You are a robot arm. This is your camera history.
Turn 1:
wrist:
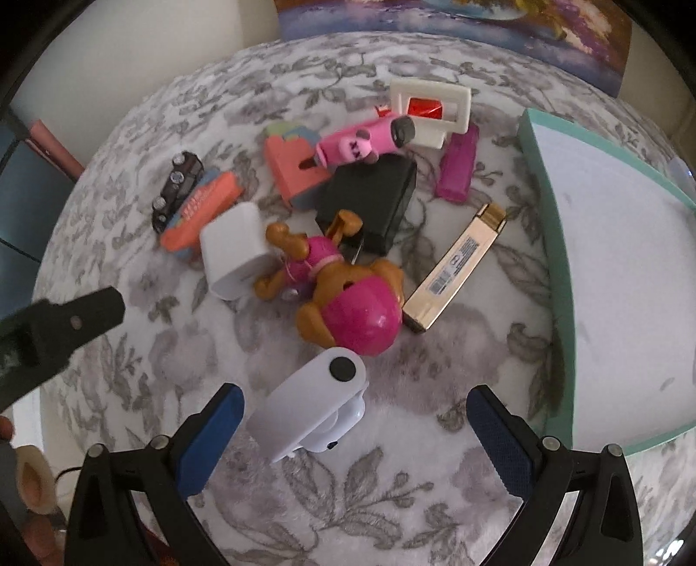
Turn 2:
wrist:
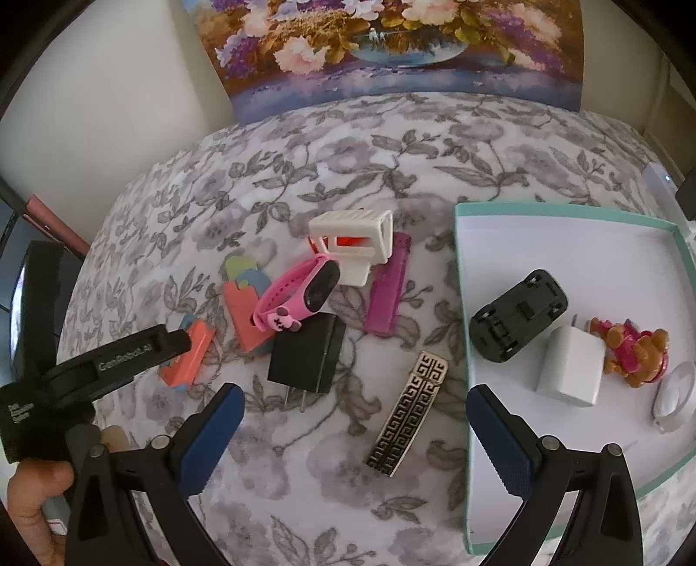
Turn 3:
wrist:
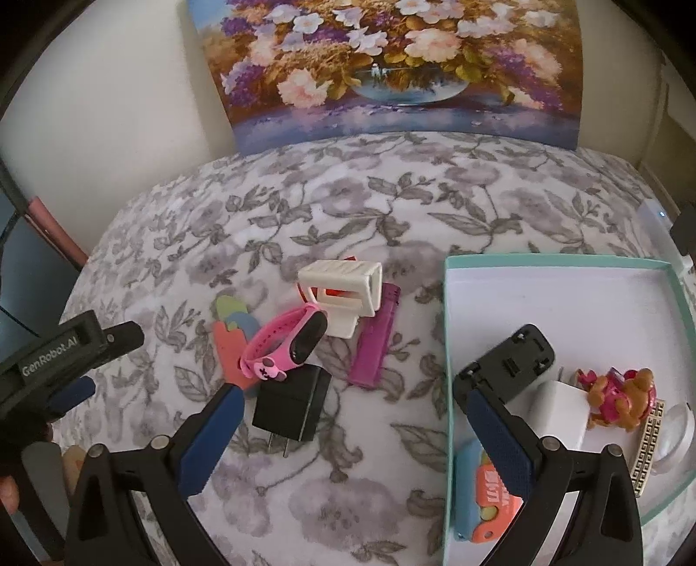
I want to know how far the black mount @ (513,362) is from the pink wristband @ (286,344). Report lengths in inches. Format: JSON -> {"value_in": 5.5}
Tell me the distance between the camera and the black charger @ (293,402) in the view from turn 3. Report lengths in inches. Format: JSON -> {"value_in": 6.2}
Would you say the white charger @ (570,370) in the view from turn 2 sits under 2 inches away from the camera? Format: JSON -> {"value": false}
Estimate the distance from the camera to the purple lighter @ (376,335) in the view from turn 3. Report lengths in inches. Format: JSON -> {"value_in": 7.5}
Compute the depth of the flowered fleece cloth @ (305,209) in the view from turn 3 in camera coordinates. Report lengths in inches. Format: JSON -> {"value_in": 11.1}
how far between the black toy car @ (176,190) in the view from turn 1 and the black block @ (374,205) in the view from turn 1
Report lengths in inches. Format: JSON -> {"value_in": 6.2}
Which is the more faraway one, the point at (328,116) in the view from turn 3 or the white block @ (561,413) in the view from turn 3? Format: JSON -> {"value": "point at (328,116) in the view from turn 3"}
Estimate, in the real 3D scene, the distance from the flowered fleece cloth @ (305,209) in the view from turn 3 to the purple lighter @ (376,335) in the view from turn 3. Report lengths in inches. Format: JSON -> {"value_in": 6.9}
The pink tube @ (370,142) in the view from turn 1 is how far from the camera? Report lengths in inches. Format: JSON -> {"value_in": 4.5}
